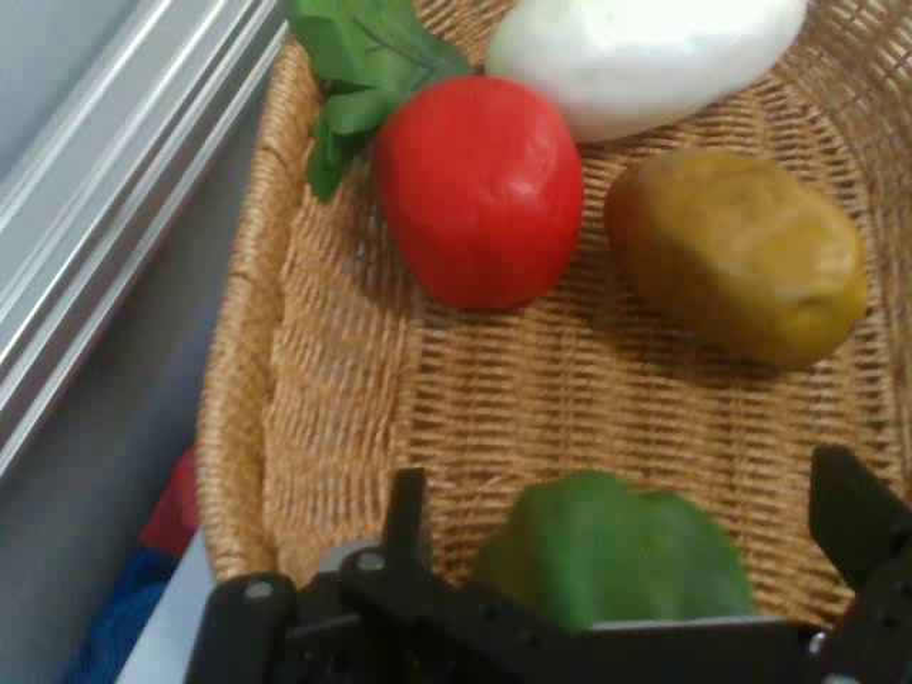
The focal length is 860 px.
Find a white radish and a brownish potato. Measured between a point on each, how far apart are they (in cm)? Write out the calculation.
White radish: at (641, 50), depth ≈ 30.1 cm
Brownish potato: at (741, 252), depth ≈ 26.1 cm
Difference in the image plane ≈ 7.8 cm
Depth difference = 30.1 − 26.1 = 4.0 cm
Total distance = √(difference in the image plane² + depth difference²) = √(7.8² + 4.0²) = 8.8 cm
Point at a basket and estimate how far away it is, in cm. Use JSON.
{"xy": [327, 428], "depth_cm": 29.0}
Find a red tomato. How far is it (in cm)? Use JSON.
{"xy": [482, 187], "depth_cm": 26.9}
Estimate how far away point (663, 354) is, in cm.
30.5
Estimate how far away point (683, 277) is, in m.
0.273
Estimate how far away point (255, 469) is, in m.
0.259
